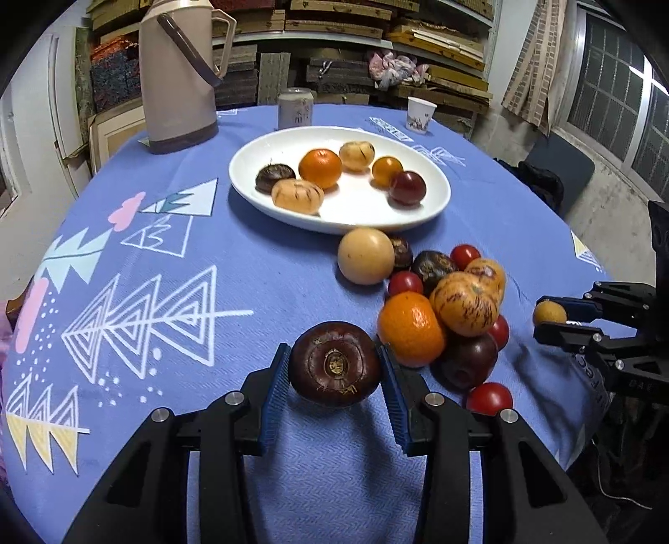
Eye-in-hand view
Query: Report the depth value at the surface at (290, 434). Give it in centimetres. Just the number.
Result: 12.4
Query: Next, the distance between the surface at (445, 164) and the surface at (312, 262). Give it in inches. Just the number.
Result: 14.0
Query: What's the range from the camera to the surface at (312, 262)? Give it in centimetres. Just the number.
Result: 21.1
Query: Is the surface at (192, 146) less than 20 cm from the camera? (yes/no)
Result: No.
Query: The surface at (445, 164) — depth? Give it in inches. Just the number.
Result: 15.9
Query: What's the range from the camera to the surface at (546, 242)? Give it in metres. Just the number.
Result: 0.288
